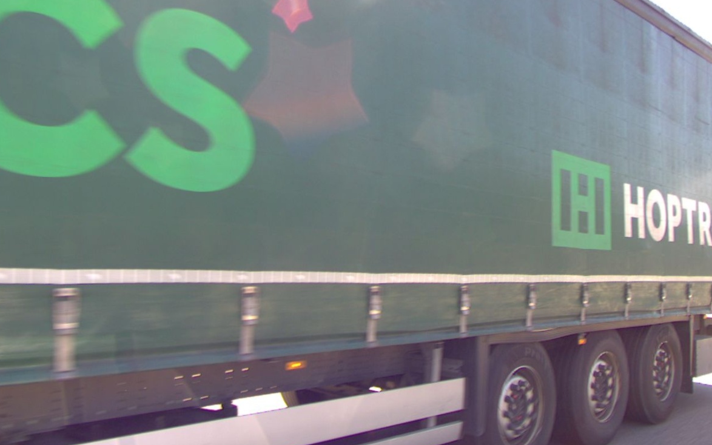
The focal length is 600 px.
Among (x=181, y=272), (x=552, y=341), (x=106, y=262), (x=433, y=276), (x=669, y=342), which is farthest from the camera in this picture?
(x=669, y=342)

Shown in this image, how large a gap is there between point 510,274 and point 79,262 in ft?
9.11

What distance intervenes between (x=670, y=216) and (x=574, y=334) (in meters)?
1.70

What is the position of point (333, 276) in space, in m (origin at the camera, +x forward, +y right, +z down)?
(2.91, -0.11, 0.25)

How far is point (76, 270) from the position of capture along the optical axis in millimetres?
2089

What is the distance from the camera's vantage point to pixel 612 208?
5.11 meters

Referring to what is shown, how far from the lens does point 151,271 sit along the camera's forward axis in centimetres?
230

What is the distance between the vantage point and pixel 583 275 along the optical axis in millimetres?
4758

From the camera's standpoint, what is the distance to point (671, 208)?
595 cm

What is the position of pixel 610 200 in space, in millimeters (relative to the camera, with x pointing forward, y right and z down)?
(5081, 2097, -160)

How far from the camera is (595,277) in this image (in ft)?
16.2

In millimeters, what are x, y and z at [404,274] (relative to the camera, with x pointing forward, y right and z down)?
(3252, 260, 275)

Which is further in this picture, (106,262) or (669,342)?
(669,342)

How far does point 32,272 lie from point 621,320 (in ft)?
15.6

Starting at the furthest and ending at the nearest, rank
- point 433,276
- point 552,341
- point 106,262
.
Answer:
point 552,341 > point 433,276 > point 106,262

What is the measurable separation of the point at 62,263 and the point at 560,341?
186 inches

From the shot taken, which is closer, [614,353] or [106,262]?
[106,262]

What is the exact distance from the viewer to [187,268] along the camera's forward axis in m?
2.41

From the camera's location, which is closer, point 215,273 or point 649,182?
point 215,273

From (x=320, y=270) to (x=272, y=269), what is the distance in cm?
27

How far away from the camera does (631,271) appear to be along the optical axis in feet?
17.5

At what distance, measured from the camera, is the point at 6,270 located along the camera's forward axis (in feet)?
6.26

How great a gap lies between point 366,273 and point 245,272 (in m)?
0.72
